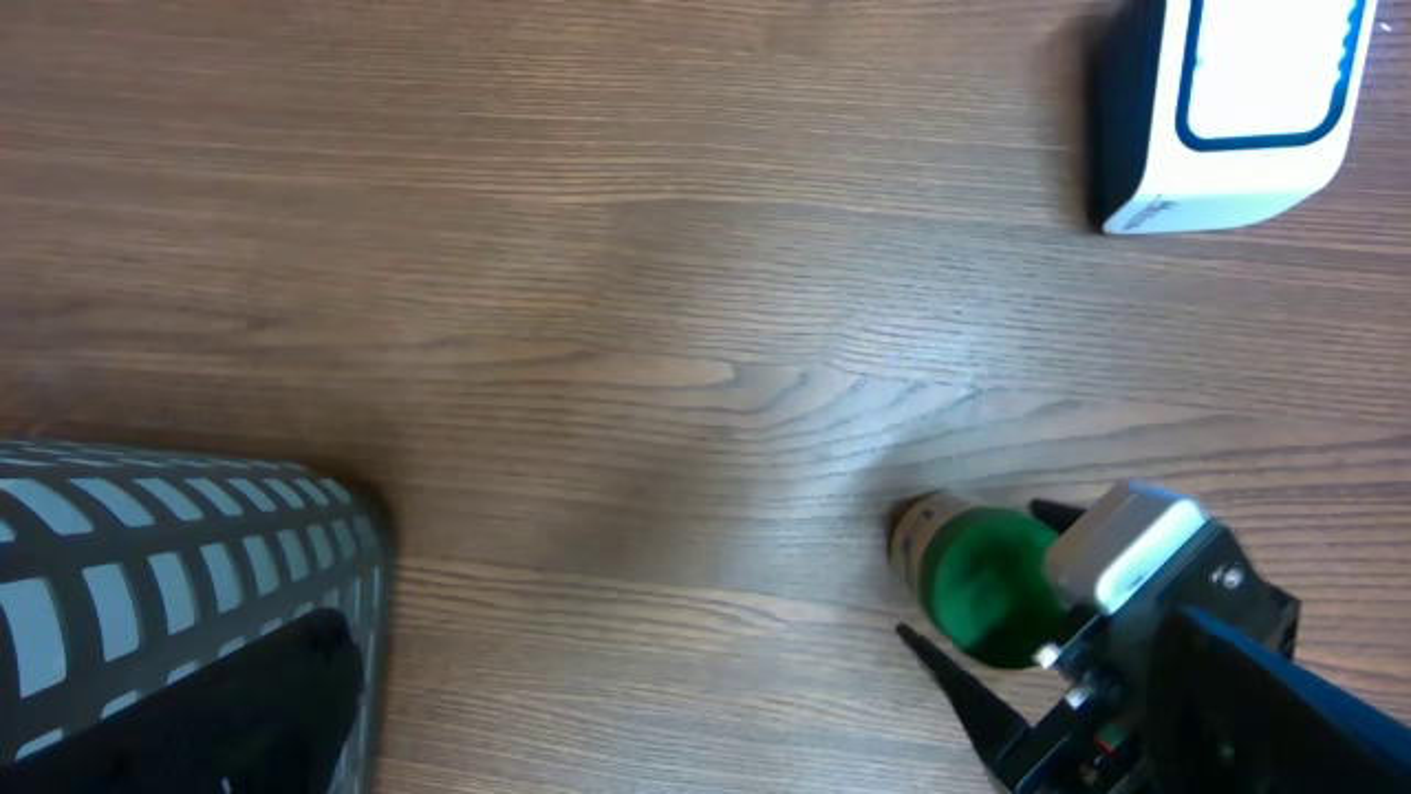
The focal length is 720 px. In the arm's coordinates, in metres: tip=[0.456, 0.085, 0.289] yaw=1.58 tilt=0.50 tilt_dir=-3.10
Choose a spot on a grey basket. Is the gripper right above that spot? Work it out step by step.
Grey basket: pixel (173, 550)
Spot straight below the gripper: (713, 485)
Offset right in the picture ≈ -0.156 m
Offset up in the picture ≈ -0.007 m
Picture right, in the arm's axes = (cos(yaw), sin(yaw)) = (cos(1.58), sin(1.58)) = (-0.009, 1.000)
Picture up, in the arm's axes = (-sin(yaw), cos(yaw)) = (-1.000, -0.009)
Move = offset right · picture right + offset up · picture up = -0.156 · (-0.009, 1.000) + (-0.007) · (-1.000, -0.009) = (0.008, -0.156) m
Target = tip + move = (0.456, 0.085) + (0.008, -0.156) = (0.464, -0.071) m
Length of the move = √(0.008² + (-0.156)²) = 0.156 m
Lined up (within 0.02 m)? 0.156 ≥ 0.02, so no
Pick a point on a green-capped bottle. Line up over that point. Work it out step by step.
Green-capped bottle: pixel (966, 550)
Spot straight below the gripper: (713, 485)
Offset right in the picture ≈ 0.105 m
Offset up in the picture ≈ -0.020 m
Picture right, in the arm's axes = (cos(yaw), sin(yaw)) = (cos(1.58), sin(1.58)) = (-0.009, 1.000)
Picture up, in the arm's axes = (-sin(yaw), cos(yaw)) = (-1.000, -0.009)
Move = offset right · picture right + offset up · picture up = 0.105 · (-0.009, 1.000) + (-0.020) · (-1.000, -0.009) = (0.019, 0.105) m
Target = tip + move = (0.456, 0.085) + (0.019, 0.105) = (0.475, 0.190) m
Length of the move = √(0.019² + 0.105²) = 0.107 m
Already lined up (within 0.02 m)? 0.107 ≥ 0.02, so no
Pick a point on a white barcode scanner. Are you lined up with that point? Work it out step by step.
White barcode scanner: pixel (1226, 73)
Spot straight below the gripper: (713, 485)
Offset right in the picture ≈ 0.223 m
Offset up in the picture ≈ 0.186 m
Picture right, in the arm's axes = (cos(yaw), sin(yaw)) = (cos(1.58), sin(1.58)) = (-0.009, 1.000)
Picture up, in the arm's axes = (-sin(yaw), cos(yaw)) = (-1.000, -0.009)
Move = offset right · picture right + offset up · picture up = 0.223 · (-0.009, 1.000) + 0.186 · (-1.000, -0.009) = (-0.188, 0.221) m
Target = tip + move = (0.456, 0.085) + (-0.188, 0.221) = (0.268, 0.306) m
Length of the move = √((-0.188)² + 0.221²) = 0.290 m
Lined up (within 0.02 m)? 0.290 ≥ 0.02, so no
